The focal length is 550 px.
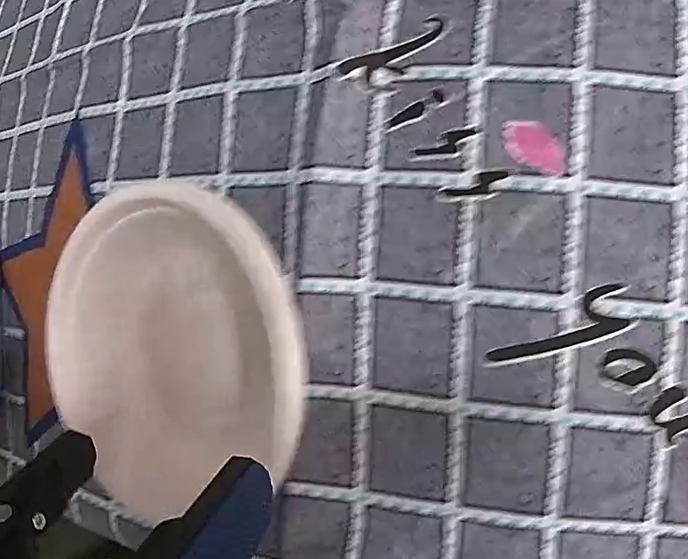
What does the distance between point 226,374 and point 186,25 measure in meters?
0.180

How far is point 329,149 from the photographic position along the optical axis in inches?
8.83

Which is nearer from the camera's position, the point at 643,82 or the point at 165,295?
the point at 643,82

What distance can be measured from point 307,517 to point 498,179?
16.6 centimetres

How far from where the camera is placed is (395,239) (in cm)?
21.6

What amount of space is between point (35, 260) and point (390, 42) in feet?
0.817

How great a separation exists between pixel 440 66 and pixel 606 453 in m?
0.168

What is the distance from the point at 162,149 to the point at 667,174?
0.768 ft

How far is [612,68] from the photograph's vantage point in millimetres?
181

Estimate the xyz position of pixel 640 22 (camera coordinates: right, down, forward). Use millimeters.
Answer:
(110, -105, 176)

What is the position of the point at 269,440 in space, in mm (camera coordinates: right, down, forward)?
(-29, 57, 193)

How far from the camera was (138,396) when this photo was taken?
0.248 metres

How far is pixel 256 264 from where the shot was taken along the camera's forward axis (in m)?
0.185

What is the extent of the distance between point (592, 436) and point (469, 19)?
175 millimetres

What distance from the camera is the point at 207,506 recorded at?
91 mm

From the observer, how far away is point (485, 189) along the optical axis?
0.202 meters

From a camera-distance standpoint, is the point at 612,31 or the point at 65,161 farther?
the point at 65,161

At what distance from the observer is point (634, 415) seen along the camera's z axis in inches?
7.05

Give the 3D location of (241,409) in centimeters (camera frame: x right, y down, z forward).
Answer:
(-4.6, 5.5, 23.1)

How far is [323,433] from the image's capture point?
22.8 centimetres
